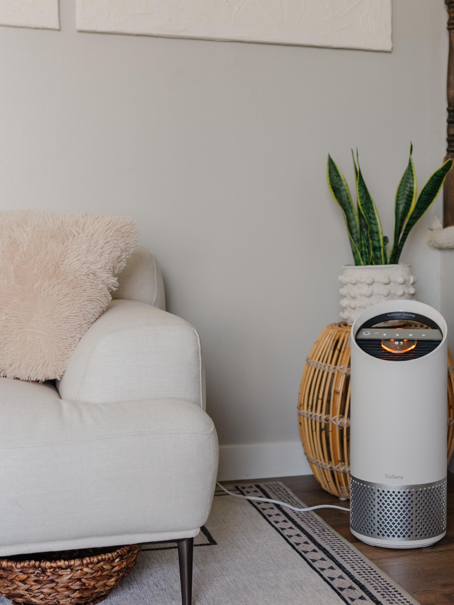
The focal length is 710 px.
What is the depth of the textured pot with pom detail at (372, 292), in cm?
208.0
